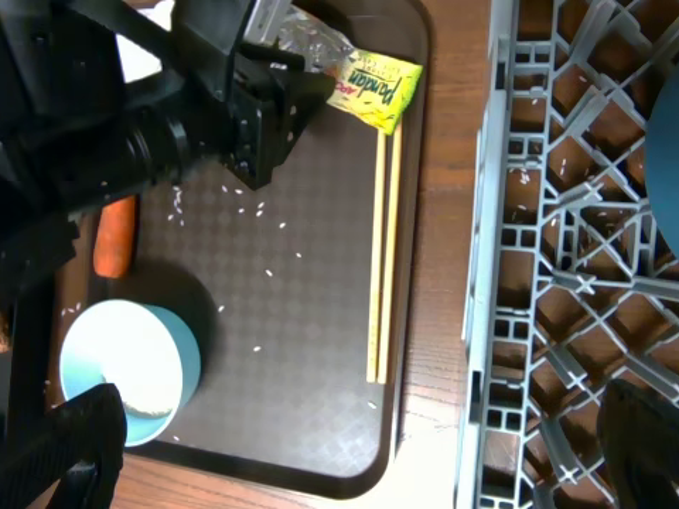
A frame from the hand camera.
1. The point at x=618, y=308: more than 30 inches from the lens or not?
nope
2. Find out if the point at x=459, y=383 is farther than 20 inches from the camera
nope
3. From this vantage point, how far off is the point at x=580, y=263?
12.4 inches
